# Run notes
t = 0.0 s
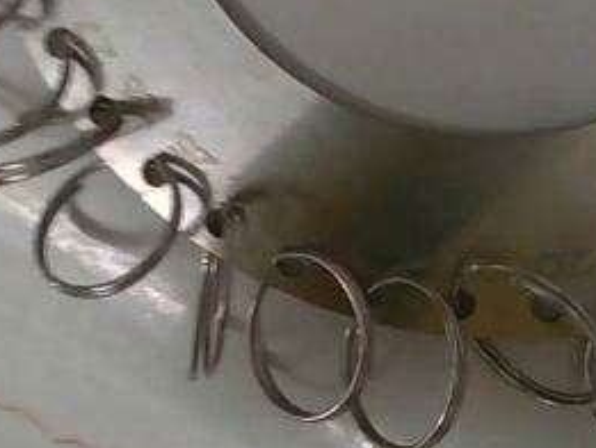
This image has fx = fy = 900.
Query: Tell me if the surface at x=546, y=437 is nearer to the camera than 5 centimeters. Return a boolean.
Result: False
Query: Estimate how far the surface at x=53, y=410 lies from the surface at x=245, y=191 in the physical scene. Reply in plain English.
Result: The 3D distance between the surface at x=245, y=191 and the surface at x=53, y=410 comes to 4.7 centimeters.
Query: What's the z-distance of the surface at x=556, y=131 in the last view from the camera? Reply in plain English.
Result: The camera is separated from the surface at x=556, y=131 in the last view by 11.9 centimeters.
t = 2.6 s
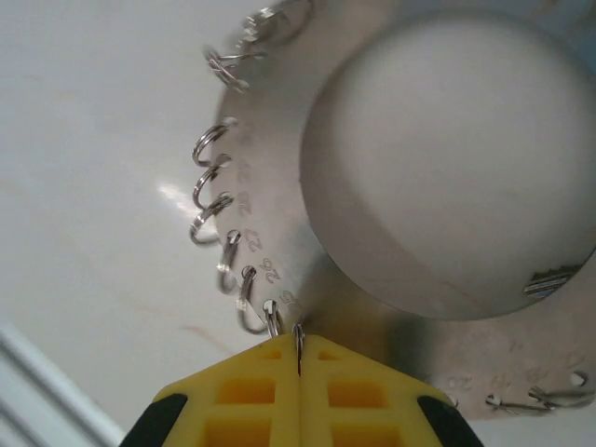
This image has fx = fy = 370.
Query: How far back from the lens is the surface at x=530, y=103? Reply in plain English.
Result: Measured from the camera, the surface at x=530, y=103 is 11.1 centimeters away.
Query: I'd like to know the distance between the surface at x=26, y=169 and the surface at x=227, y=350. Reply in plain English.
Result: In the real scene, the surface at x=26, y=169 and the surface at x=227, y=350 are separated by 11.8 centimeters, point to point.
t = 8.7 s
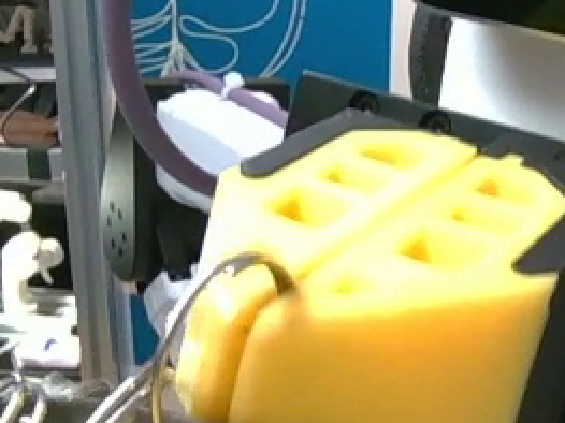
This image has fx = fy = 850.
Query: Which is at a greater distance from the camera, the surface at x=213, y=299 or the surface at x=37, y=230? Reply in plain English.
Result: Looking at the surface at x=213, y=299 and the surface at x=37, y=230, the one further back is the surface at x=37, y=230.
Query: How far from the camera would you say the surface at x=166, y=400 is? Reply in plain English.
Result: The surface at x=166, y=400 has a depth from the camera of 10.5 centimeters.
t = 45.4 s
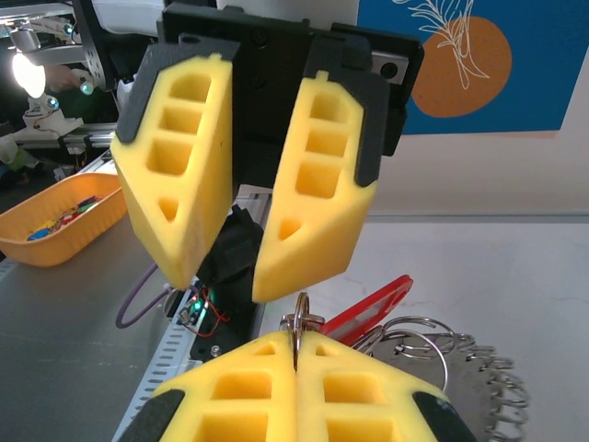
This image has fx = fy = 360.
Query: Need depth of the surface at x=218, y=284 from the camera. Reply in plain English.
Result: The range from the camera to the surface at x=218, y=284 is 45.6 centimeters.
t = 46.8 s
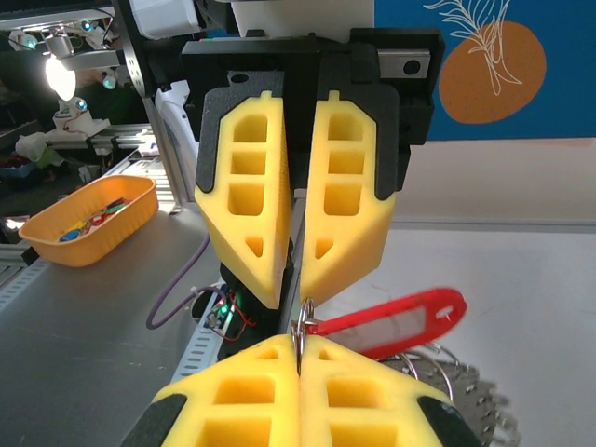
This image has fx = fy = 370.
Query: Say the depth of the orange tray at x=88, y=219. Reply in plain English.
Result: Looking through the camera, the orange tray at x=88, y=219 is about 76.5 centimeters away.
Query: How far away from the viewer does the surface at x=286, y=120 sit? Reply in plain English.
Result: The camera is separated from the surface at x=286, y=120 by 14.5 centimeters.
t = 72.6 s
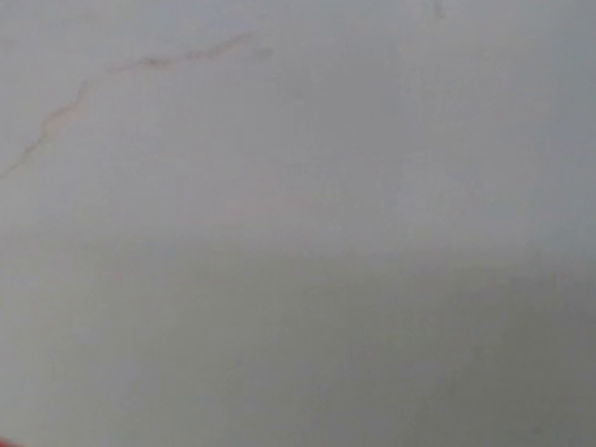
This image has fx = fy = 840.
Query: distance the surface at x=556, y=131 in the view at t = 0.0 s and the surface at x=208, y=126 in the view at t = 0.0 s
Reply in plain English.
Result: The distance separating the surface at x=556, y=131 in the view at t = 0.0 s and the surface at x=208, y=126 in the view at t = 0.0 s is roughly 4.6 centimeters.
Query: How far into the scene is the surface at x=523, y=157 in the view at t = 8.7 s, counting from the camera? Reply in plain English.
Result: In camera coordinates, the surface at x=523, y=157 in the view at t = 8.7 s has a depth of 13.5 centimeters.
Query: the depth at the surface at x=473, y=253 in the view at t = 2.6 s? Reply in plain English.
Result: The camera sees the surface at x=473, y=253 in the view at t = 2.6 s at a depth of 12.0 centimeters.
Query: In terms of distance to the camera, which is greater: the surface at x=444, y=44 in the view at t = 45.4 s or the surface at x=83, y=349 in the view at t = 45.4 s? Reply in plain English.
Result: Comparing how far the surface at x=444, y=44 in the view at t = 45.4 s and the surface at x=83, y=349 in the view at t = 45.4 s are from the camera, the farther is the surface at x=444, y=44 in the view at t = 45.4 s.
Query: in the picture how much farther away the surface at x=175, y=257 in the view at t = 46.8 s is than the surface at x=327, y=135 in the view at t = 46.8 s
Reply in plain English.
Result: Seen from the camera, the surface at x=175, y=257 in the view at t = 46.8 s lies further off than the surface at x=327, y=135 in the view at t = 46.8 s by about 54.2 centimeters.
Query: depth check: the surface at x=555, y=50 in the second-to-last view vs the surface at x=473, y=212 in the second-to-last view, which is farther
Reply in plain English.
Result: For the surface at x=555, y=50 in the second-to-last view versus the surface at x=473, y=212 in the second-to-last view, the deeper object is the surface at x=473, y=212 in the second-to-last view.
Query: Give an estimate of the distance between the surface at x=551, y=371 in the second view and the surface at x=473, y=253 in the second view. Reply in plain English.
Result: The vector from the surface at x=551, y=371 in the second view to the surface at x=473, y=253 in the second view has a length of 4.0 centimeters.
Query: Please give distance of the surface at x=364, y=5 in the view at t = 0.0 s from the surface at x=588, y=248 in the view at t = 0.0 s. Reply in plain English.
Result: The real-world distance between the surface at x=364, y=5 in the view at t = 0.0 s and the surface at x=588, y=248 in the view at t = 0.0 s is approximately 4.3 centimeters.
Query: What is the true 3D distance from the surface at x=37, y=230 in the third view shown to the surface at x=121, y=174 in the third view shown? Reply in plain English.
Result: A string stretched from the surface at x=37, y=230 in the third view shown to the surface at x=121, y=174 in the third view shown would measure 83.5 centimeters.
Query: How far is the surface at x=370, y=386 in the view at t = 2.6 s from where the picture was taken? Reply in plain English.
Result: In camera coordinates, the surface at x=370, y=386 in the view at t = 2.6 s has a depth of 7.1 centimeters.
